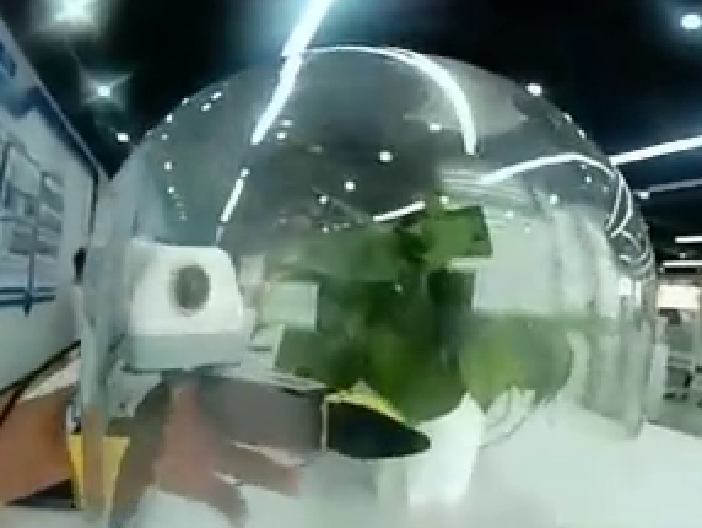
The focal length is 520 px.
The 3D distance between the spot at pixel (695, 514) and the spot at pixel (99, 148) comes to 6.03 m.
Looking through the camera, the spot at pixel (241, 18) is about 3.16 m away.
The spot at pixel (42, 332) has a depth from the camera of 4.24 m.
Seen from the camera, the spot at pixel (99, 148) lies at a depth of 5.29 m.
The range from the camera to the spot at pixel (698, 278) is 4.93 m.
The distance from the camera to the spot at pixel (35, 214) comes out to 3.83 m.
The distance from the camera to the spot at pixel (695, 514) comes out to 0.46 m.
